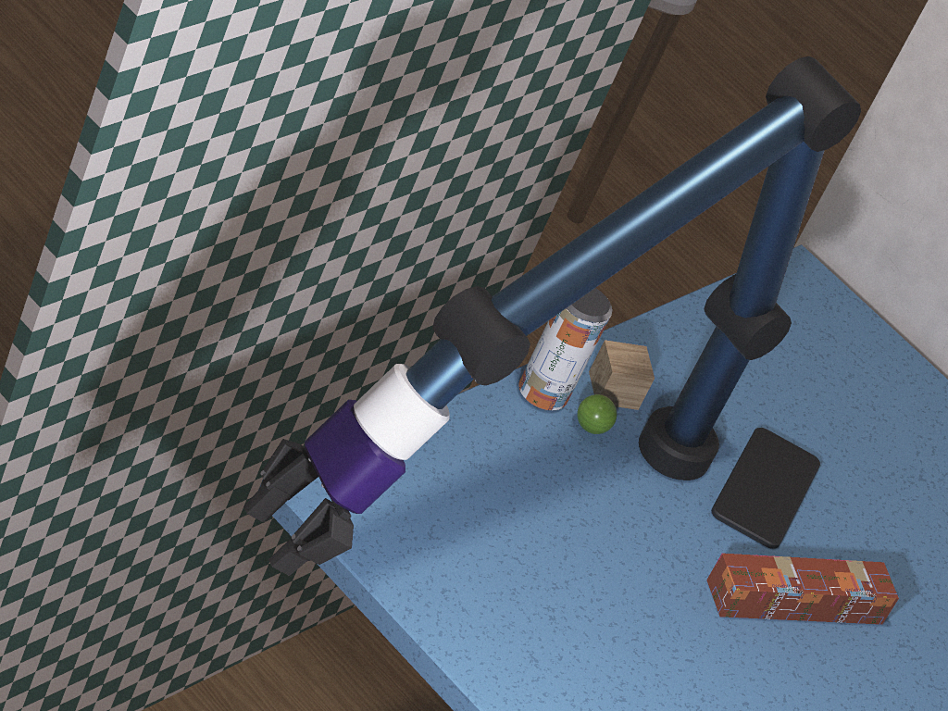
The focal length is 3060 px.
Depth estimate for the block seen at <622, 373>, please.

It's 3.07m away.

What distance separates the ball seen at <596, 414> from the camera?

The camera is 3.04m from the ball seen at <596, 414>.

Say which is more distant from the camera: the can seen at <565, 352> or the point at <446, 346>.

That would be the can seen at <565, 352>.

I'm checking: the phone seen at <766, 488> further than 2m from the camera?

yes

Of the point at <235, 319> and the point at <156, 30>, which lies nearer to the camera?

The point at <156, 30> is nearer.

